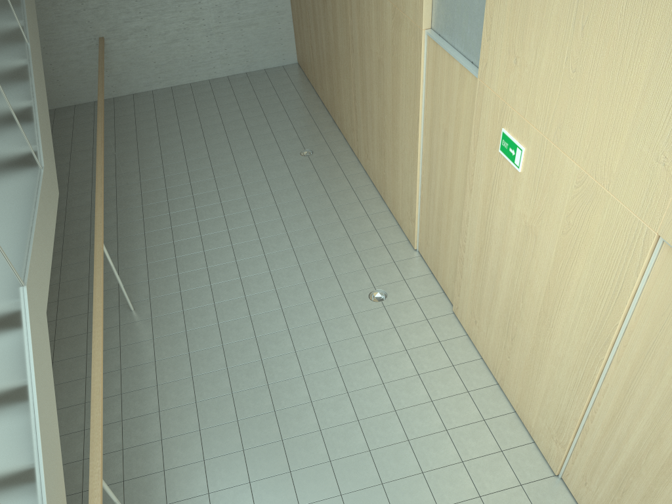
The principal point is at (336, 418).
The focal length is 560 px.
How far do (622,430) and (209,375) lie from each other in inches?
134

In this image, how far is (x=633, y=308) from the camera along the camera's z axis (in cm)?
286

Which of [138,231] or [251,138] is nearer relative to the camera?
[138,231]

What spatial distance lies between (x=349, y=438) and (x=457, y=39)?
305 centimetres

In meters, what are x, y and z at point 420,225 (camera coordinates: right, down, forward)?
(0.87, -1.99, 5.72)

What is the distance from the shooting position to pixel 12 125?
3.90 metres

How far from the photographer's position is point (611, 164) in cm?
272

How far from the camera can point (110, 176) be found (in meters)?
7.61

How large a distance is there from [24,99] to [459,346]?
405cm

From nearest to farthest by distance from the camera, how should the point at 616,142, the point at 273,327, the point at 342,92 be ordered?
the point at 616,142 → the point at 273,327 → the point at 342,92

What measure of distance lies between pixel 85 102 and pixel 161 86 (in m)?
1.28

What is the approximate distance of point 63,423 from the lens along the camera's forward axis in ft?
15.9

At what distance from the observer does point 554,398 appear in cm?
385

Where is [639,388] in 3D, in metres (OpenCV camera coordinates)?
(1.63, -0.16, 2.99)

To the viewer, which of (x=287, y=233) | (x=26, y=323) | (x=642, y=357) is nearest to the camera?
(x=642, y=357)

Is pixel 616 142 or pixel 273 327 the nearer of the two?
pixel 616 142

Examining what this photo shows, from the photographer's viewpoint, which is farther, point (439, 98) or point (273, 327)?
point (273, 327)

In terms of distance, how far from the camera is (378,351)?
16.7ft

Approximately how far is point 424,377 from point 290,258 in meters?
2.26

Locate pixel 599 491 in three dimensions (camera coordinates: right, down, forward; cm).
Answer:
(172, 47, 364)

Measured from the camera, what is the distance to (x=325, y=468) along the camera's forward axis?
4.34 meters

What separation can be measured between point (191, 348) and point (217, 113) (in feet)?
17.3

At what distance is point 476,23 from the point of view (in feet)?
12.3
